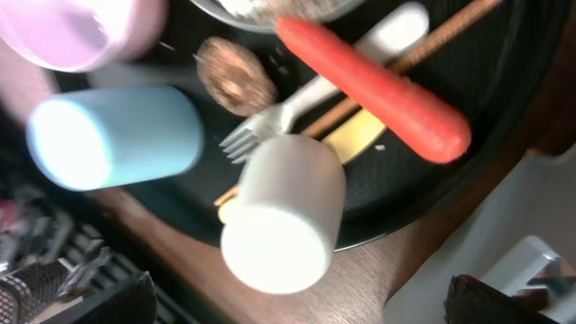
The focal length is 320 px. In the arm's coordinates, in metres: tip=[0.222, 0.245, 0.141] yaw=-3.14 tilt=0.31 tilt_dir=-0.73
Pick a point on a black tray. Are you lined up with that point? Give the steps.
Black tray: at (483, 72)
Going straight down, the gripper lands at: (334, 212)
Error right in the image ≈ 0.080 m
Error up in the image ≈ 0.075 m
Image right, in the arm's axes = (cos(yaw), sin(yaw)) = (cos(-3.14), sin(-3.14)) = (-1.000, -0.002)
Image up, in the arm's axes = (-sin(yaw), cos(yaw)) = (0.002, -1.000)
Move = error right × image right + error up × image up = 0.080 × (-1.000, -0.002) + 0.075 × (0.002, -1.000) = (-0.080, -0.075) m
Goal = tip + move = (0.222, 0.245) + (-0.080, -0.075) = (0.142, 0.170) m
Length of the move = √((-0.080)² + (-0.075)²) = 0.110 m
Lined up (within 0.02 m)? 0.110 ≥ 0.02, so no
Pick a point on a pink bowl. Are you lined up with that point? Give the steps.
Pink bowl: at (72, 35)
Going straight down, the gripper lands at: (334, 212)
Error right in the image ≈ -0.210 m
Error up in the image ≈ 0.104 m
Image right, in the arm's axes = (cos(yaw), sin(yaw)) = (cos(-3.14), sin(-3.14)) = (-1.000, -0.002)
Image up, in the arm's axes = (-sin(yaw), cos(yaw)) = (0.002, -1.000)
Move = error right × image right + error up × image up = -0.210 × (-1.000, -0.002) + 0.104 × (0.002, -1.000) = (0.210, -0.104) m
Goal = tip + move = (0.222, 0.245) + (0.210, -0.104) = (0.432, 0.141) m
Length of the move = √(0.210² + (-0.104)²) = 0.234 m
Lined up (within 0.02 m)? 0.234 ≥ 0.02, so no
